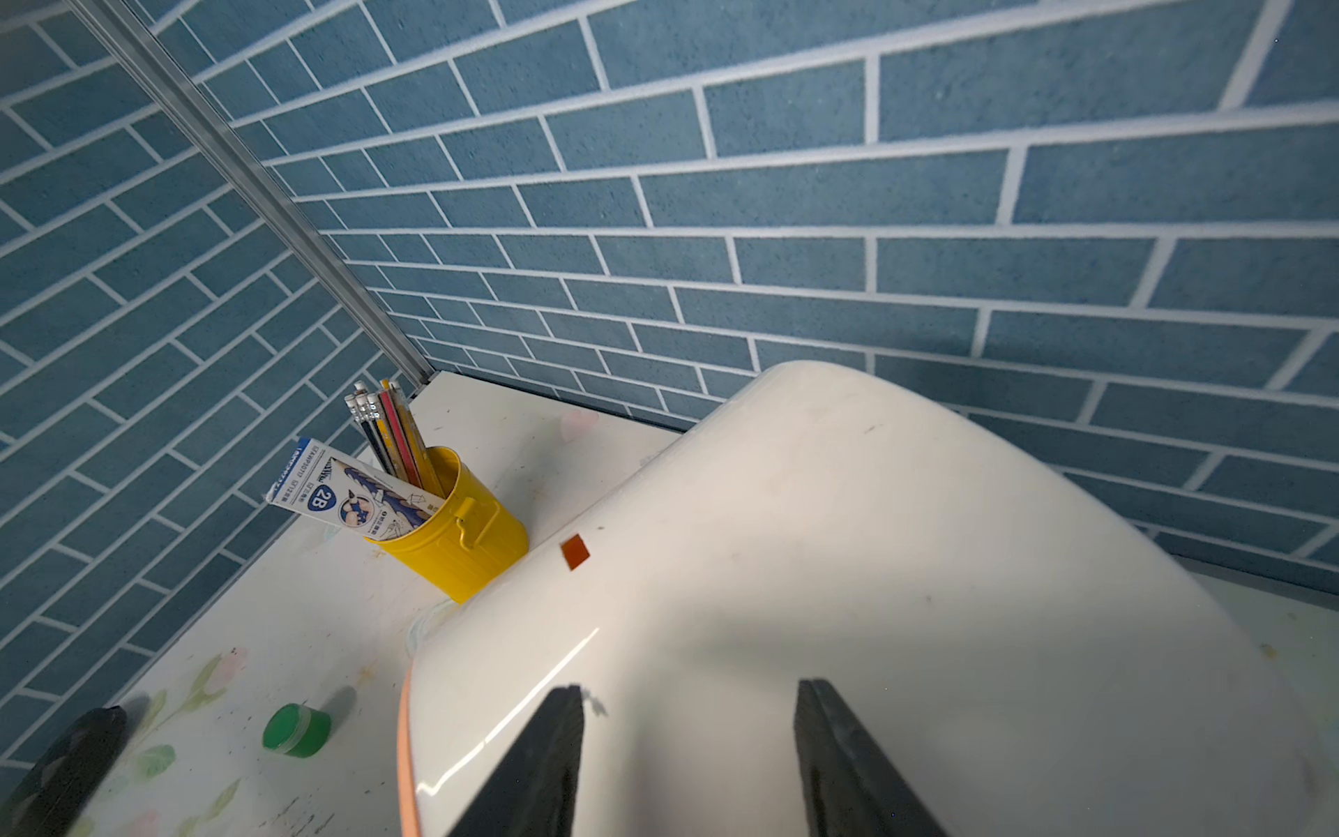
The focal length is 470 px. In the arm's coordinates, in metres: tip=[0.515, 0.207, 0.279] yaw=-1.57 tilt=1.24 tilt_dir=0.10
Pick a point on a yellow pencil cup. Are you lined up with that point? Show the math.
Yellow pencil cup: pixel (471, 538)
Where the gripper would land if lowered straight down: (690, 715)
Error right in the picture ~ -0.237 m
Error up in the picture ~ 0.184 m
Picture right, in the arm's axes = (cos(yaw), sin(yaw)) = (cos(-1.57), sin(-1.57)) = (0.001, -1.000)
Picture up, in the arm's axes = (-sin(yaw), cos(yaw)) = (1.000, 0.001)
Move = error right * picture right + error up * picture up = -0.237 * (0.001, -1.000) + 0.184 * (1.000, 0.001) = (0.184, 0.237) m
New position = tip + move = (0.515, 0.207) + (0.184, 0.237) = (0.699, 0.444) m
Distance to move = sqrt(0.184**2 + 0.237**2) = 0.300 m
Lined up (within 0.02 m)? 0.300 >= 0.02, so no
